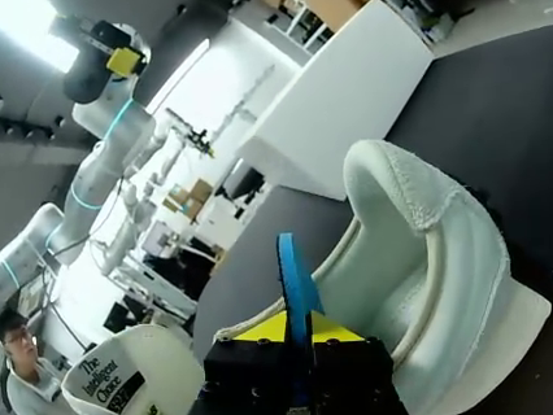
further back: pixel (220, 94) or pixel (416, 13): pixel (220, 94)
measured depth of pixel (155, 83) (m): 4.2
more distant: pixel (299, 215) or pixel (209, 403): pixel (299, 215)
